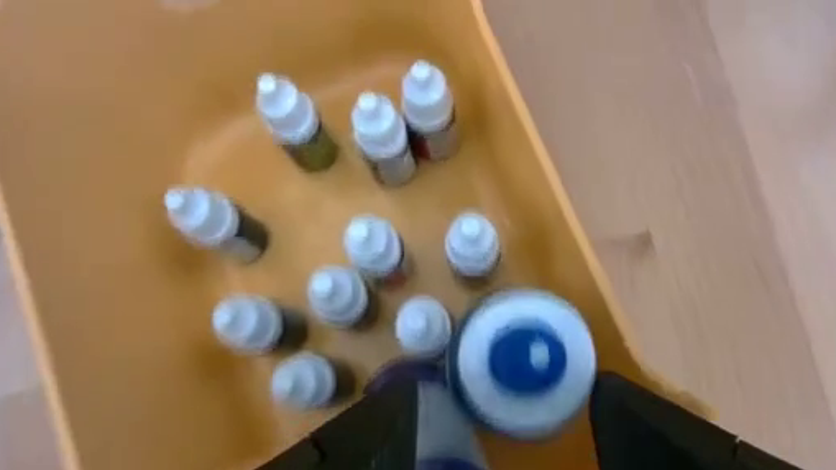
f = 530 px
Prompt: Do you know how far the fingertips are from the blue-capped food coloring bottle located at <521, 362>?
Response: Distance is 1.1 cm.

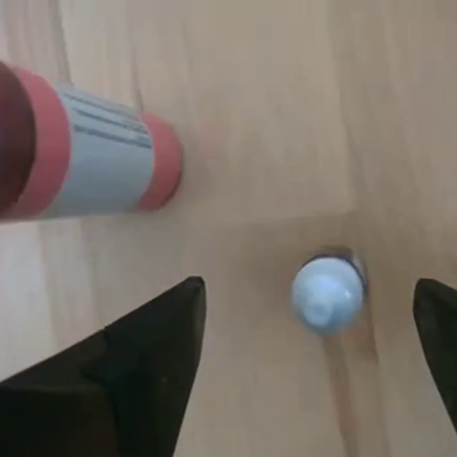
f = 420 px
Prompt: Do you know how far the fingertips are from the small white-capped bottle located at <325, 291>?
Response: Distance is 1.3 cm.

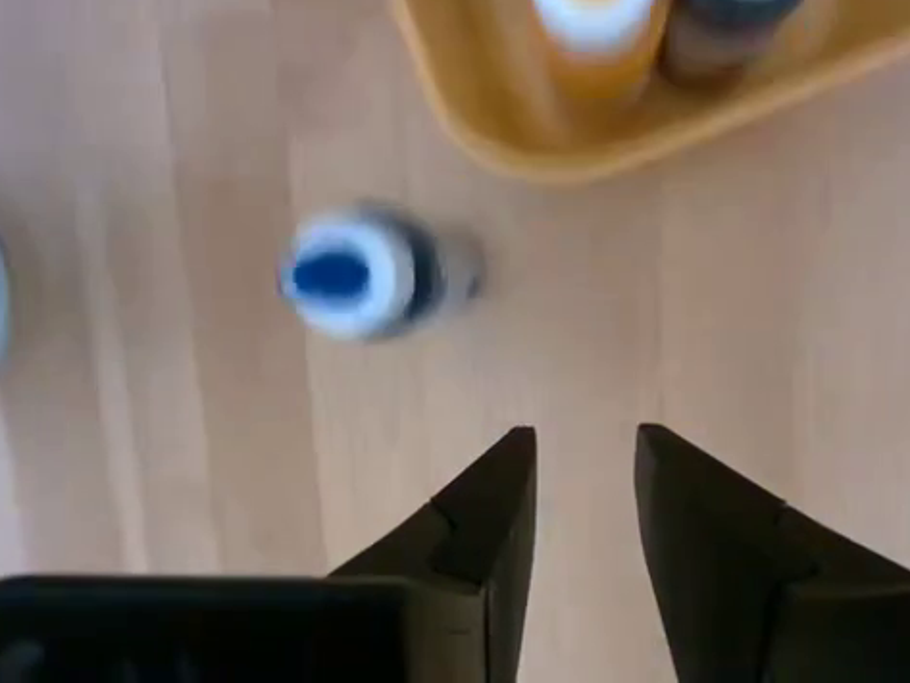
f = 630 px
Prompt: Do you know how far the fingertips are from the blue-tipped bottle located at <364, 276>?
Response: Distance is 6.8 cm.

